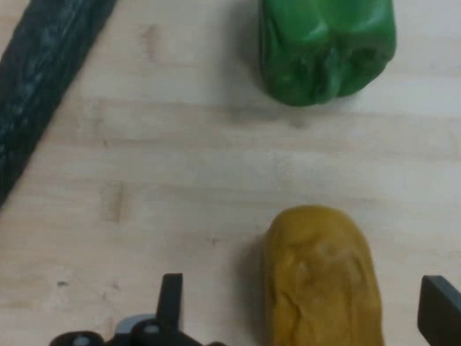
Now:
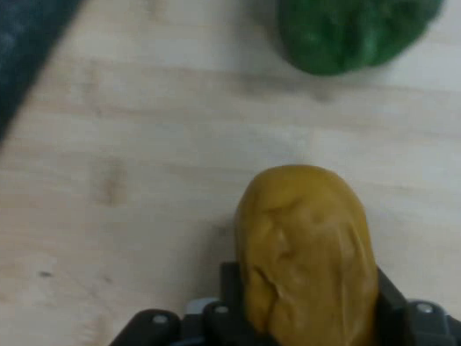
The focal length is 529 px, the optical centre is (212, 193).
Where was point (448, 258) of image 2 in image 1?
[410, 262]
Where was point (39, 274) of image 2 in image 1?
[57, 283]
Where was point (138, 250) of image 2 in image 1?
[143, 262]
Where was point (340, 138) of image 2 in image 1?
[315, 160]
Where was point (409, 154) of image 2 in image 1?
[375, 172]
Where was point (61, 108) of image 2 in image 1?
[73, 141]
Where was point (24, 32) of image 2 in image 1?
[41, 78]
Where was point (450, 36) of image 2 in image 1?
[409, 69]
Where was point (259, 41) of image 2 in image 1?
[243, 78]
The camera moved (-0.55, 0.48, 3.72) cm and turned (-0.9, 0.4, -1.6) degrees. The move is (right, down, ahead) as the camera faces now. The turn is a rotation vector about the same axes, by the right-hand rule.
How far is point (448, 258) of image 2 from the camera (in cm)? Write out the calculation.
Match in image 1: (410, 262)
Lens distortion: small
With the camera's turn undone = (410, 262) rotated by (0.9, -0.4, 1.6) degrees = (404, 259)
Shift in x = 404 − 448 = -44 px
Pixels from centre = 404 − 212 = 192 px
Depth = (focal length × move right − pixels from centre × move ahead) / shift = (529 × (-0.55) − 192 × 3.72) / (-44) = (-290.95 − 714.24) / (-44) = -1005.19 / (-44) = 22.8 cm
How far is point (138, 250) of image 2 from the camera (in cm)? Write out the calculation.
Match in image 1: (143, 262)
Lens distortion: small
With the camera's turn undone = (143, 262) rotated by (0.9, -0.4, 1.6) degrees = (138, 252)
Shift in y = 252 − 250 = 2 px, too small to triangulate
Depth by eye ≈ 23.4 cm
